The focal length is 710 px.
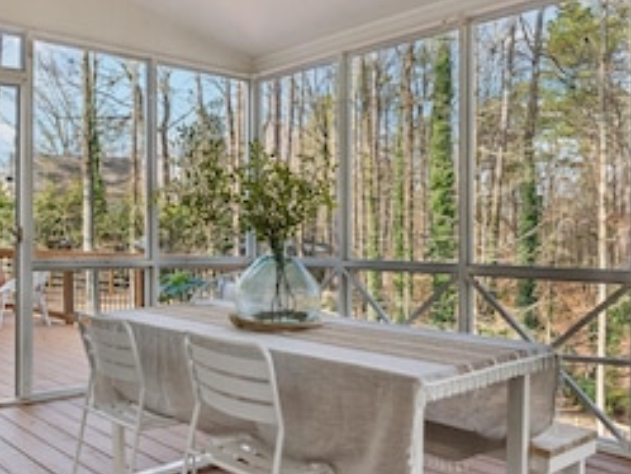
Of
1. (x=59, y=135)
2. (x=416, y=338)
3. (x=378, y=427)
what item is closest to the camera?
(x=378, y=427)

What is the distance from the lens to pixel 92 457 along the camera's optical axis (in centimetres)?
359

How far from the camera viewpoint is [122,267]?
5.26m

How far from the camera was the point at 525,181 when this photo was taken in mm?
4622

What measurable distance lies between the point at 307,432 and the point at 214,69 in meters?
4.16

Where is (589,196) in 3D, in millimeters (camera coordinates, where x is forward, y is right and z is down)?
(4379, 1741, -252)

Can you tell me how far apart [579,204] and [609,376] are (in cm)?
110

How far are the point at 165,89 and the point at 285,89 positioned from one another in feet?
3.20

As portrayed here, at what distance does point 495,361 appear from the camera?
204cm

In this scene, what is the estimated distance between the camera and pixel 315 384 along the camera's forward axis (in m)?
2.07

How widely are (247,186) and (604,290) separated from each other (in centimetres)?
319

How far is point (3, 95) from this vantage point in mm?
4781

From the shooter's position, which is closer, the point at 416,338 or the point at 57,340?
the point at 416,338

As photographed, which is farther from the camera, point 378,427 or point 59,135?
point 59,135

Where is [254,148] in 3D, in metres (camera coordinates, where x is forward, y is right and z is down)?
(2.57, -0.20, -0.31)

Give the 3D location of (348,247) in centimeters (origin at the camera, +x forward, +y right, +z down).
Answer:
(541, 27, 8)

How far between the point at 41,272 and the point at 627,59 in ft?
13.0

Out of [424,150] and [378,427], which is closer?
[378,427]

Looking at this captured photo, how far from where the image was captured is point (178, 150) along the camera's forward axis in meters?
5.53

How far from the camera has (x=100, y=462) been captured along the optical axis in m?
3.51

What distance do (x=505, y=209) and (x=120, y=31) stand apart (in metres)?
2.94

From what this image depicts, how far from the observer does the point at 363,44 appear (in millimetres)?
5065

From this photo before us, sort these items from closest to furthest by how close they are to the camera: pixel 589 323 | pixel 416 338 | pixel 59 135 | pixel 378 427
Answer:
1. pixel 378 427
2. pixel 416 338
3. pixel 589 323
4. pixel 59 135
